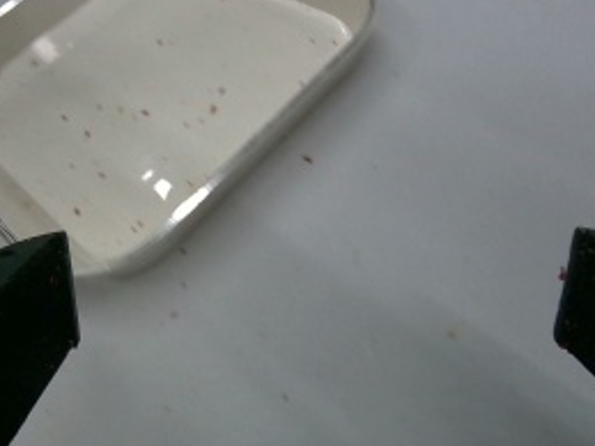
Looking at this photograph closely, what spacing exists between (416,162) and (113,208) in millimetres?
101

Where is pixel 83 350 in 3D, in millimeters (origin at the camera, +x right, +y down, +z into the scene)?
(-63, 38, 145)

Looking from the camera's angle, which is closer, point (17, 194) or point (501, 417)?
point (501, 417)

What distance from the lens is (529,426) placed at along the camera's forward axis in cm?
11.9

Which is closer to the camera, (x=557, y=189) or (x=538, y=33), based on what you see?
(x=557, y=189)

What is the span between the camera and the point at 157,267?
155mm

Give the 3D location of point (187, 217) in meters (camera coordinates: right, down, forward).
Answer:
(-0.033, -0.002, 0.146)

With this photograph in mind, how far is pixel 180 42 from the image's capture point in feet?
0.667

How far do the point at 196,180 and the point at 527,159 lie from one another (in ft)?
0.342

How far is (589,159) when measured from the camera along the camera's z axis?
0.152m

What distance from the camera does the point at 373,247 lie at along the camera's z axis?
14.8 centimetres

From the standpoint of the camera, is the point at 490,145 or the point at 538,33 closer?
the point at 490,145

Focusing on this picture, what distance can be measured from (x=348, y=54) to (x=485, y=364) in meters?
0.104

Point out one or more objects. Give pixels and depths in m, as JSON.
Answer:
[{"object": "tray", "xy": [136, 97], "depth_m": 0.190}]

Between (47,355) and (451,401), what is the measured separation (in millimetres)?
93

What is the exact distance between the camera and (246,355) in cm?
13.7

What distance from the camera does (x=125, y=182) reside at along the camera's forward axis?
0.170 meters

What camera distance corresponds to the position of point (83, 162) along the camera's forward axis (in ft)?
0.584
